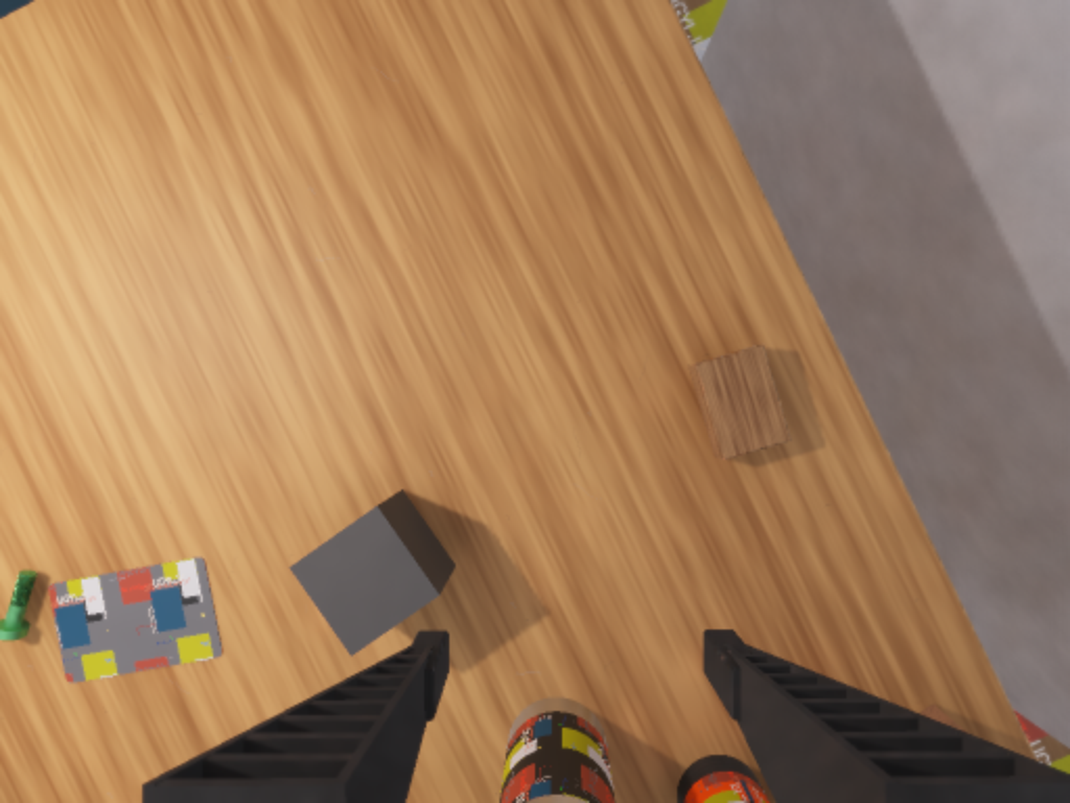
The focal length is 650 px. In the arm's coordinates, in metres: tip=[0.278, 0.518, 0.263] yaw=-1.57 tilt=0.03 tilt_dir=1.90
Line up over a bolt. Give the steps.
Bolt: pixel (17, 609)
Going straight down, the gripper lands at: (565, 521)
Offset right in the picture: about -0.283 m
Offset up in the picture: about -0.045 m
Picture right, in the arm's axes = (cos(yaw), sin(yaw)) = (cos(-1.57), sin(-1.57)) = (0.001, -1.000)
Picture up, in the arm's axes = (-sin(yaw), cos(yaw)) = (1.000, 0.001)
Move = offset right * picture right + offset up * picture up = -0.283 * (0.001, -1.000) + (-0.045) * (1.000, 0.001) = (-0.045, 0.283) m
Goal = tip + move = (0.278, 0.518) + (-0.045, 0.283) = (0.233, 0.801) m
Length of the move = sqrt((-0.045)^2 + 0.283^2) = 0.287 m
Lined up already (within 0.02 m)? 0.287 >= 0.02, so no
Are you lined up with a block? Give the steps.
Block: pixel (375, 571)
Going straight down, the gripper lands at: (565, 521)
Offset right in the picture: about -0.086 m
Offset up in the picture: about -0.013 m
Picture right, in the arm's axes = (cos(yaw), sin(yaw)) = (cos(-1.57), sin(-1.57)) = (0.001, -1.000)
Picture up, in the arm's axes = (-sin(yaw), cos(yaw)) = (1.000, 0.001)
Move = offset right * picture right + offset up * picture up = -0.086 * (0.001, -1.000) + (-0.013) * (1.000, 0.001) = (-0.013, 0.086) m
Goal = tip + move = (0.278, 0.518) + (-0.013, 0.086) = (0.265, 0.604) m
Length of the move = sqrt((-0.013)^2 + 0.086^2) = 0.087 m
Lined up (within 0.02 m)? 0.087 >= 0.02, so no
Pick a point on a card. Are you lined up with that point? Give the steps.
Card: pixel (134, 620)
Going straight down, the gripper lands at: (565, 521)
Offset right in the picture: about -0.228 m
Offset up in the picture: about -0.053 m
Picture right, in the arm's axes = (cos(yaw), sin(yaw)) = (cos(-1.57), sin(-1.57)) = (0.001, -1.000)
Picture up, in the arm's axes = (-sin(yaw), cos(yaw)) = (1.000, 0.001)
Move = offset right * picture right + offset up * picture up = -0.228 * (0.001, -1.000) + (-0.053) * (1.000, 0.001) = (-0.053, 0.228) m
Goal = tip + move = (0.278, 0.518) + (-0.053, 0.228) = (0.225, 0.746) m
Length of the move = sqrt((-0.053)^2 + 0.228^2) = 0.234 m
Lined up (within 0.02 m)? 0.234 >= 0.02, so no
